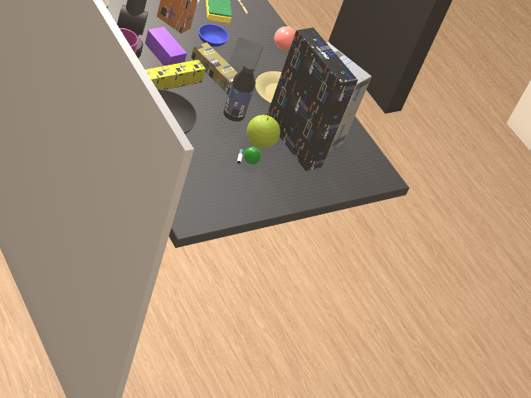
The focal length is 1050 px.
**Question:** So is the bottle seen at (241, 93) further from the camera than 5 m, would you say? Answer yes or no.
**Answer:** No

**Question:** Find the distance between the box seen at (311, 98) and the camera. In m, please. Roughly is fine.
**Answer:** 2.5 m

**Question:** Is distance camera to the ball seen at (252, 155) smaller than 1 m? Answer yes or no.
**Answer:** No

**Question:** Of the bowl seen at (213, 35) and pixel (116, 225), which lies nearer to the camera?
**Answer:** Pixel (116, 225)

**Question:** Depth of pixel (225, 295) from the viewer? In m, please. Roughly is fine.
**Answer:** 3.5 m

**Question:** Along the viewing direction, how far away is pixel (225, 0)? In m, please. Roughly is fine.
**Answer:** 3.0 m

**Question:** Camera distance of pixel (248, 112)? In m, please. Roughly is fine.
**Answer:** 2.7 m

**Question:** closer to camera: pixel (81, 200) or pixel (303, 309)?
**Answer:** Pixel (81, 200)

